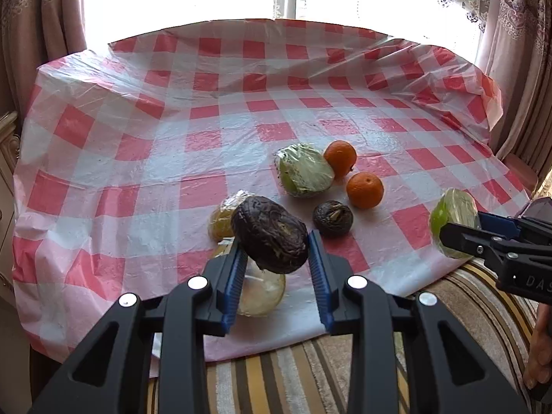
**The wrinkled fruit @ column 272, row 236 or the red-and-white checked plastic cloth, farther from camera? Use a full sentence.**
Between the red-and-white checked plastic cloth and the wrinkled fruit @ column 272, row 236, the one that lies farther from the camera is the red-and-white checked plastic cloth.

**Looking at the wrinkled fruit @ column 272, row 236, how wide is it? Roughly is fine. Use a full sentence.**
To fit around the wrinkled fruit @ column 272, row 236, the fingers should spread 28 millimetres.

**The wrinkled fruit @ column 272, row 236 — how long is it? Roughly is fine. Use a full sentence.**
Lengthwise, the wrinkled fruit @ column 272, row 236 comes in at around 40 millimetres.

**What is the depth value of the orange @ column 364, row 188? Roughly is fine. Use a full sentence.**
The orange @ column 364, row 188 appears at a camera distance of 236 millimetres.

